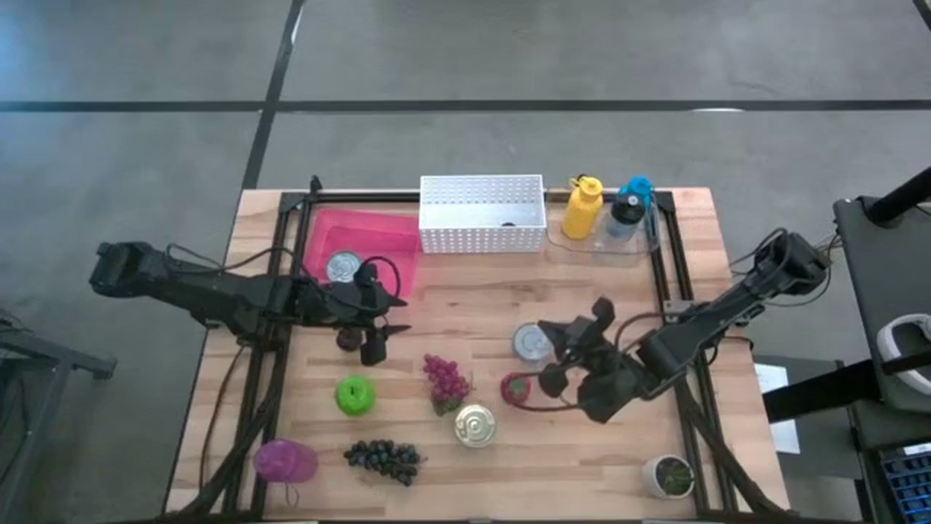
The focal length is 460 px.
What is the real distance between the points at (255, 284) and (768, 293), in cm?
76.5
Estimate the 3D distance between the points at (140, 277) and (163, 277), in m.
0.03
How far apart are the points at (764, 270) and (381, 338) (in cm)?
60.9
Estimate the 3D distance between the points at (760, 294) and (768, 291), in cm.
1.1
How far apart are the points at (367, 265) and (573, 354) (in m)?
0.41
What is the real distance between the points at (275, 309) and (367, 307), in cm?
14.7
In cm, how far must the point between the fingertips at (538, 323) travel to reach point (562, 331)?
5.1
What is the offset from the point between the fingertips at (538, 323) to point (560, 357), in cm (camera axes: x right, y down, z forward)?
2.7, 4.8, -6.3
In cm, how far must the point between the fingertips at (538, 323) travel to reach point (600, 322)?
10.9
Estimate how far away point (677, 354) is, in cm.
66.1
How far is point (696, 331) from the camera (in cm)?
66.4
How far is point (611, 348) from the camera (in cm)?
74.0
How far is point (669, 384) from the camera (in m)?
0.66
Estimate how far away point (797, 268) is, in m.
0.68
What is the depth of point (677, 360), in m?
0.66
